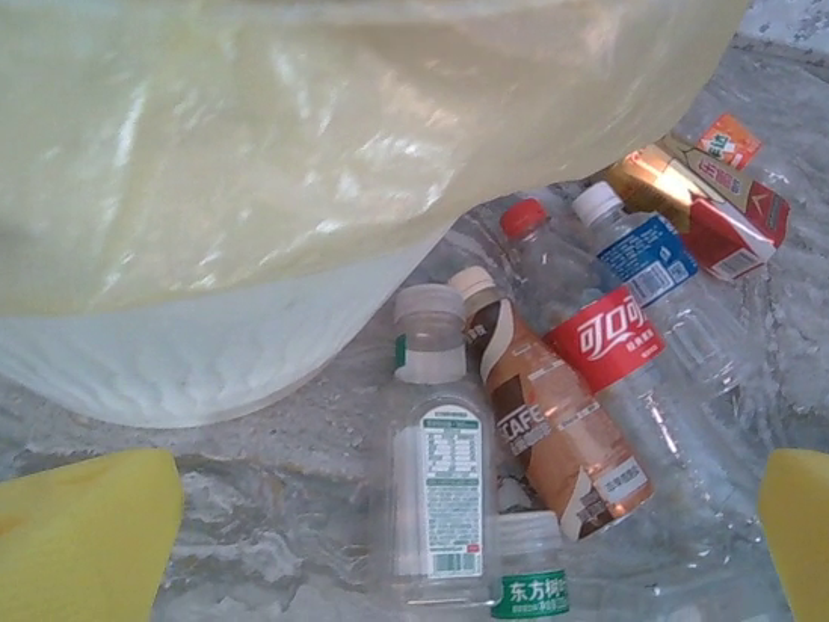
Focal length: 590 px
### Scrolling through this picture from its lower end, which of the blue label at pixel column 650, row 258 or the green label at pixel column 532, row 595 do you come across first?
the green label

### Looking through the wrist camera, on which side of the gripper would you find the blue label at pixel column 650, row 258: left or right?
right

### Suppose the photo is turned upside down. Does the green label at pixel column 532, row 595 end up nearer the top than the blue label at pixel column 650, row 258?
yes

